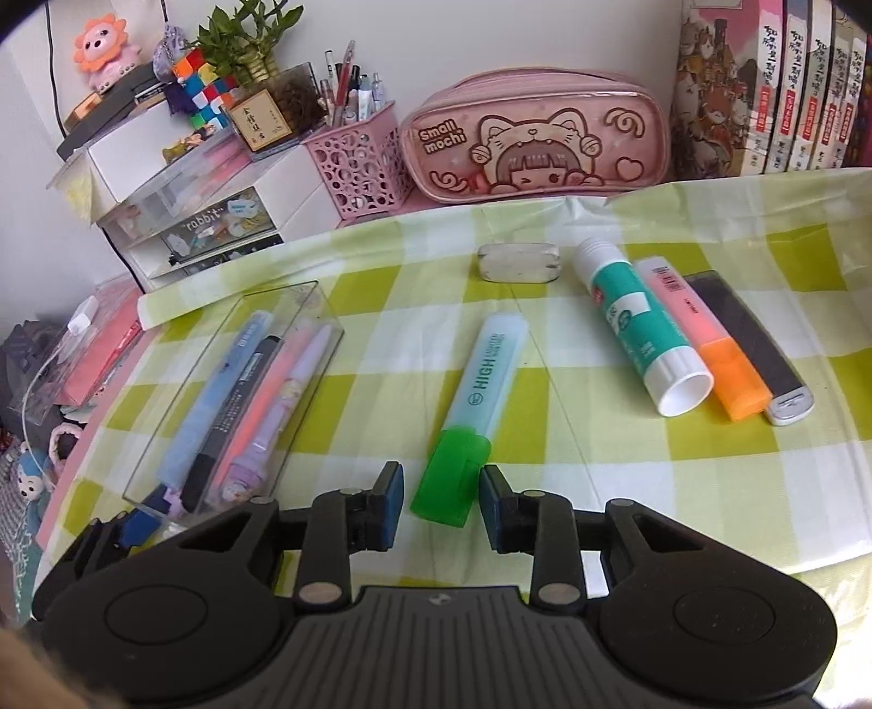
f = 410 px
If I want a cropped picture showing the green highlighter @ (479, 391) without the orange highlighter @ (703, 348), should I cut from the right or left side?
right

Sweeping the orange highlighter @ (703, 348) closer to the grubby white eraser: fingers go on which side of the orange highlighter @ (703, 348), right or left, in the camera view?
right

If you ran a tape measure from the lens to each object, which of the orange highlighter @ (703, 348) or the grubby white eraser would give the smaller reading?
the orange highlighter

